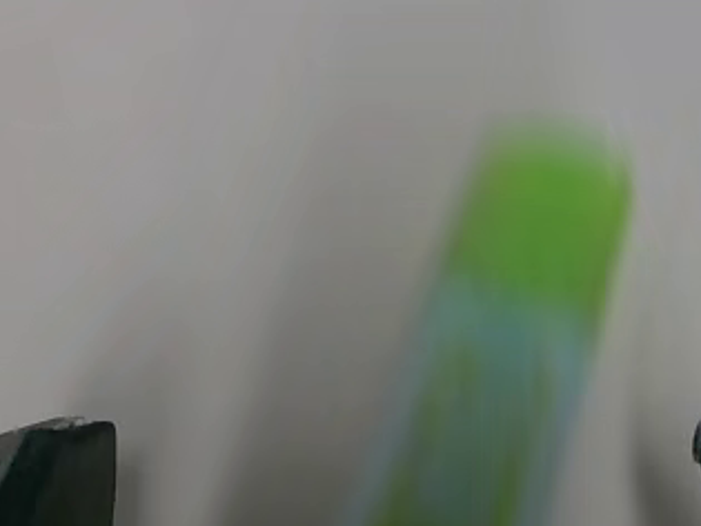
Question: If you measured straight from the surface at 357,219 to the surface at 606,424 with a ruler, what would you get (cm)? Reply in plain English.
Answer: Around 4.7 cm.

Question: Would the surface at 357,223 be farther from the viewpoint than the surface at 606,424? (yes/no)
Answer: Yes.

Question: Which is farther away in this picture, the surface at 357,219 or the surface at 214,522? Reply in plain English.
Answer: The surface at 357,219 is further away.

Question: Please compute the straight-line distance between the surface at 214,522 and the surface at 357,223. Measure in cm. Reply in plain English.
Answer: approx 5.0 cm

